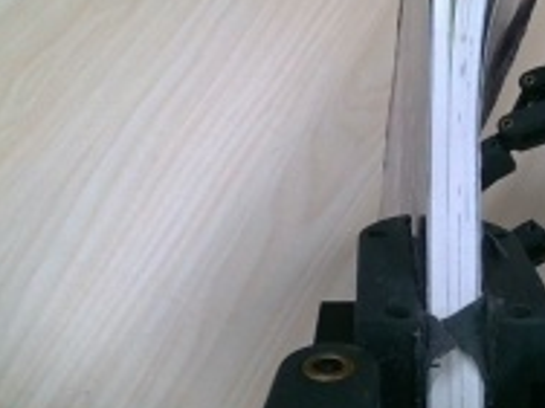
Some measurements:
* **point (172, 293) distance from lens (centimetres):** 35.1
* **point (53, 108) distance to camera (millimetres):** 405
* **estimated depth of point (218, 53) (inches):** 16.1
